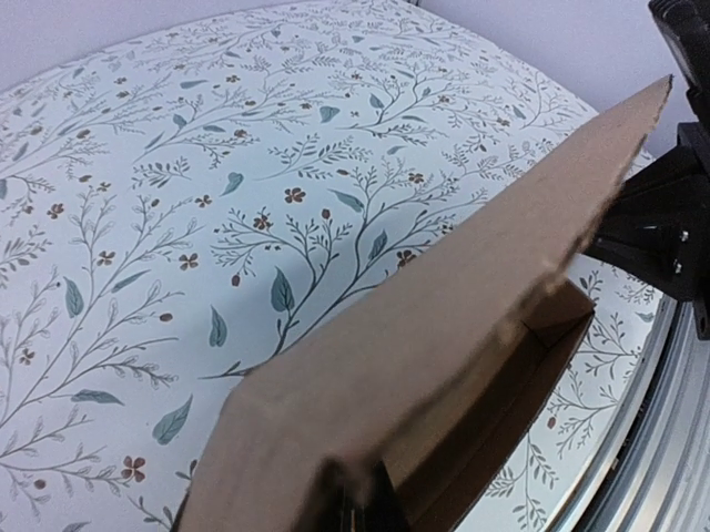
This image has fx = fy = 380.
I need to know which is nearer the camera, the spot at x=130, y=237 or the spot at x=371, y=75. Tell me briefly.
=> The spot at x=130, y=237, by the look of it.
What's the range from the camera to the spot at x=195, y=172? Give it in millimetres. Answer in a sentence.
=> That's 281 millimeters.
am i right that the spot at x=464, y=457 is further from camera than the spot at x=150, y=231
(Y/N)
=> N.
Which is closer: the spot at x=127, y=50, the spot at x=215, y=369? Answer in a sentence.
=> That's the spot at x=215, y=369.
